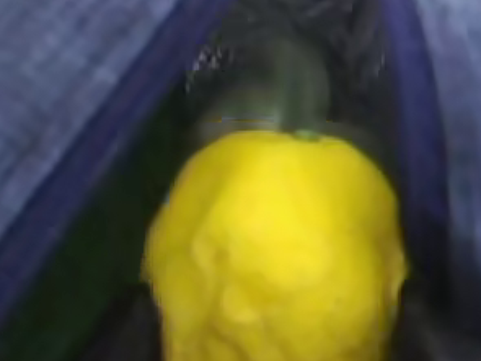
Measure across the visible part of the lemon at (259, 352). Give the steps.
Real span ≈ 2.8 cm
Endpoints: (163, 352), (388, 352)
Apparent span = 388 - 163 = 225 px
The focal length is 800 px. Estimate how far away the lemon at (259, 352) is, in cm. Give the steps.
Depth = focal length × real span / apparent span = 800 × 2.8 / 225 = 10.0 cm
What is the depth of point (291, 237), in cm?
9.2
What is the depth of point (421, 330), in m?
0.101
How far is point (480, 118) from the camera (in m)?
0.097
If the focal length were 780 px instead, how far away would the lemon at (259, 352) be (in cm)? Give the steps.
Depth = focal length × real span / apparent span = 780 × 2.8 / 225 = 9.7 cm
